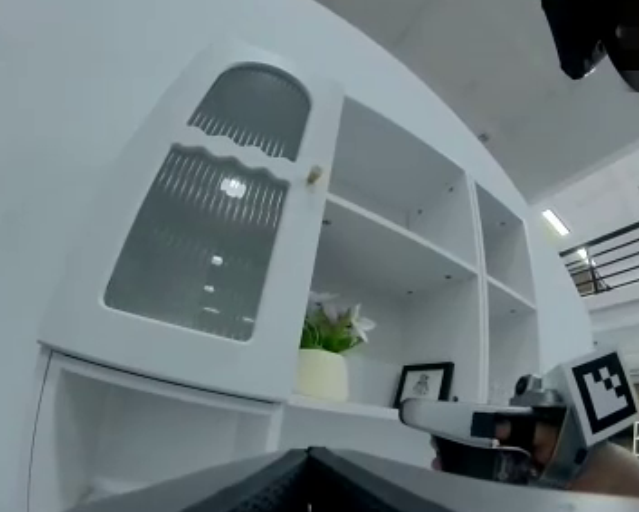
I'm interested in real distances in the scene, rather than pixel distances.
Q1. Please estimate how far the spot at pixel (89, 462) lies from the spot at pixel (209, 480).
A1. 19.7 inches

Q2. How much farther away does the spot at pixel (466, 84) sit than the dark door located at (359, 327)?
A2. can't see any dark door

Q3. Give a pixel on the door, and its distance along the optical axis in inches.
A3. (209, 232), 13.2 inches

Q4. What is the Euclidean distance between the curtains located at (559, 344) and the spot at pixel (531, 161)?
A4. no curtains visible

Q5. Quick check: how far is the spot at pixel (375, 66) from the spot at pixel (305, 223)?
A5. 53.2 inches

